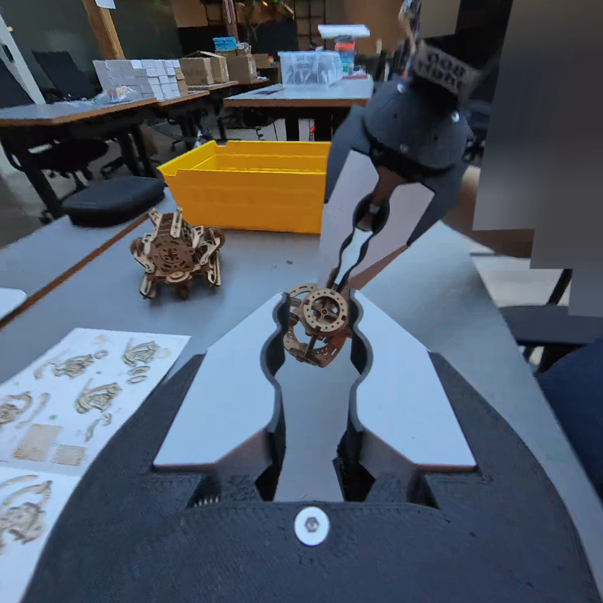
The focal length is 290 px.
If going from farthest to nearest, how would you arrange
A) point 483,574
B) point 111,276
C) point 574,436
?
1. point 111,276
2. point 574,436
3. point 483,574

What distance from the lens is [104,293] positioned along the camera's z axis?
41.4 cm

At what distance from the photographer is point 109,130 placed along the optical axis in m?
2.246

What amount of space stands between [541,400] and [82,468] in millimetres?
378

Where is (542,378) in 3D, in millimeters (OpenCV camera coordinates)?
(297, 95, 337)

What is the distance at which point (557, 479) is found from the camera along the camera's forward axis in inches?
7.50

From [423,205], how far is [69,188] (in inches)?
159.13

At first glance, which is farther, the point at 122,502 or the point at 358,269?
the point at 358,269

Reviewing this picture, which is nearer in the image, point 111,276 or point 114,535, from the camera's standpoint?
point 114,535

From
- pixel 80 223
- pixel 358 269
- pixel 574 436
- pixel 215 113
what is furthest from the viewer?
pixel 215 113

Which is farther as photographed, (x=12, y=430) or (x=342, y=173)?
(x=12, y=430)

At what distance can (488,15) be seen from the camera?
5.28 inches

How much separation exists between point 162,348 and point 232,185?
289 mm

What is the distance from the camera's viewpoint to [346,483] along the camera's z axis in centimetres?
20.1

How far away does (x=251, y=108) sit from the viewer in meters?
1.649

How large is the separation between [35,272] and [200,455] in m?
0.550

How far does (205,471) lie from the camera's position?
2.45 inches

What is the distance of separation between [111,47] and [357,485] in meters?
5.191

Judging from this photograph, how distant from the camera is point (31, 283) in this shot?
1.457ft

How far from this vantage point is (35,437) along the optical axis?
9.55 inches

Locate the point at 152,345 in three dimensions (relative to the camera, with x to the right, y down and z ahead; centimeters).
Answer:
(-16.0, 5.0, 32.9)

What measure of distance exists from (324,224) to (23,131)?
8.576 feet

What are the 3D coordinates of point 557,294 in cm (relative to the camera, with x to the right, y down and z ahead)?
(74.5, -2.0, 80.8)
